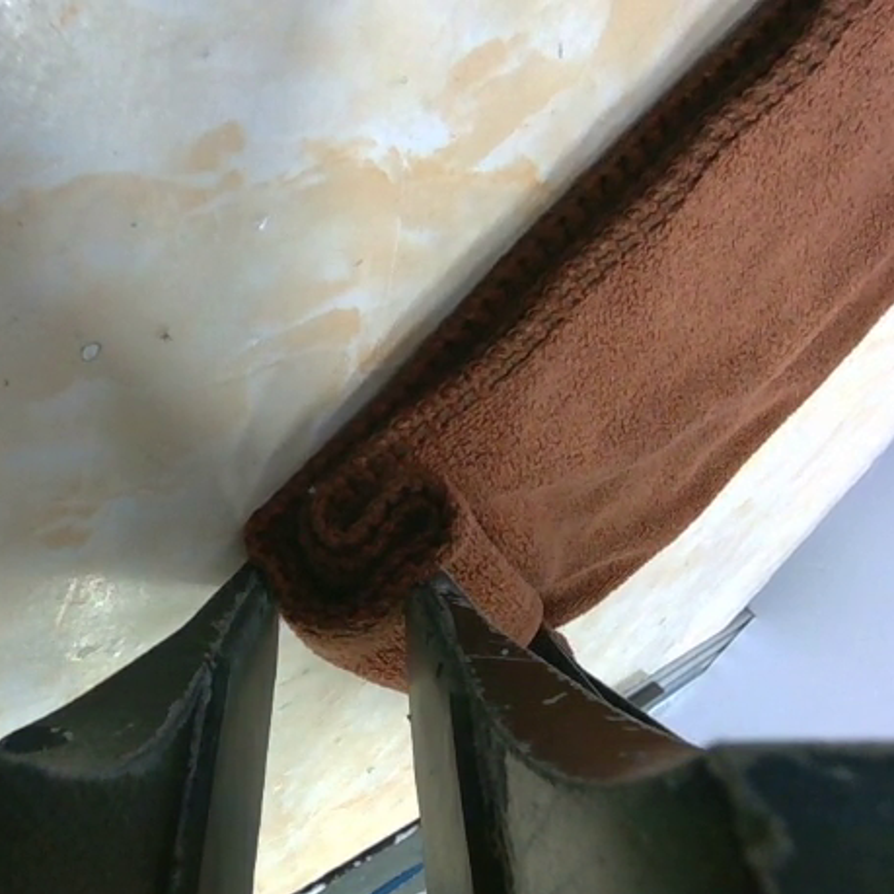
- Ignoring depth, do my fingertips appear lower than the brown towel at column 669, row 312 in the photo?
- Yes.
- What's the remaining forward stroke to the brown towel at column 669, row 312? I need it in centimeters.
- I'd say 4.3 cm.
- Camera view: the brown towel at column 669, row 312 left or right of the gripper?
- Looks like right.
